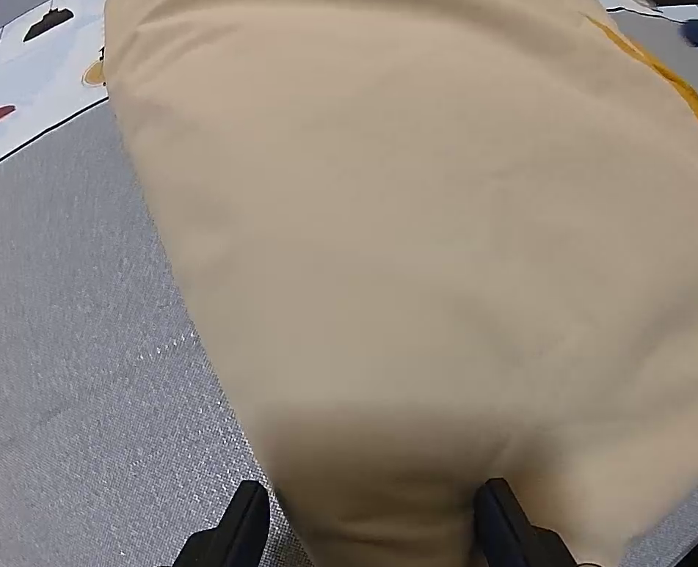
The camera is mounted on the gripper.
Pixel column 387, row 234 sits 14.1 centimetres from the camera.
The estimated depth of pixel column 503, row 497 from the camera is 9.5 centimetres.
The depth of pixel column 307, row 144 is 15.3 centimetres.
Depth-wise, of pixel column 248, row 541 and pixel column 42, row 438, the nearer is pixel column 248, row 541.
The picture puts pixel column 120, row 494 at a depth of 14.1 centimetres.
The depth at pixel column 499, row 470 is 11.7 centimetres.
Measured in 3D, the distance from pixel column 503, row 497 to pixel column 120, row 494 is 13.6 centimetres.
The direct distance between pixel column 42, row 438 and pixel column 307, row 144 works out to 15.5 centimetres.
